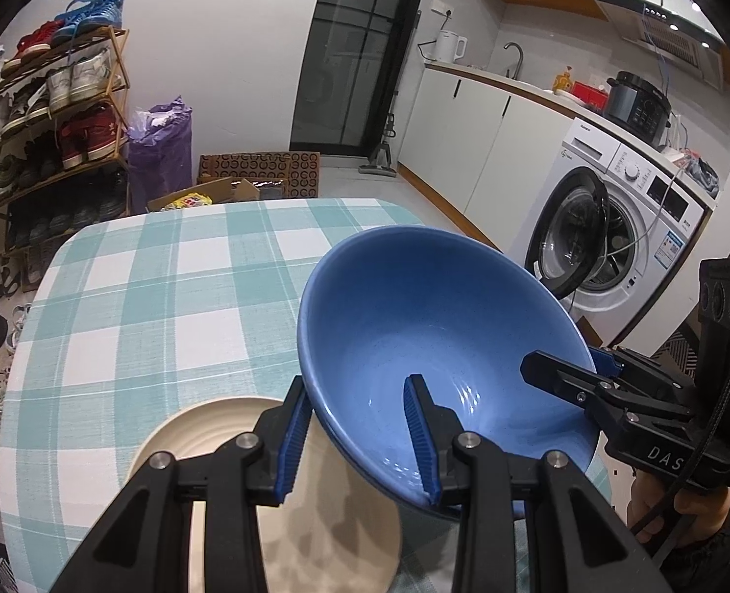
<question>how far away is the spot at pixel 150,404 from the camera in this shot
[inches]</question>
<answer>8.4 inches</answer>
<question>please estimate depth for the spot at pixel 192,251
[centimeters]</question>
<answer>37.3 centimeters</answer>
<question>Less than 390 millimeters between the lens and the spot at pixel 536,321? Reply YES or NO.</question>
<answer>YES</answer>
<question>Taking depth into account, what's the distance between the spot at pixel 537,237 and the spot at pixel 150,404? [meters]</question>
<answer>1.215 meters</answer>
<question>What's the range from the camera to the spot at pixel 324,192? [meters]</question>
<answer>1.605 meters</answer>
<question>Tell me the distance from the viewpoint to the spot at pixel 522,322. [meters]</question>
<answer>0.185 meters</answer>
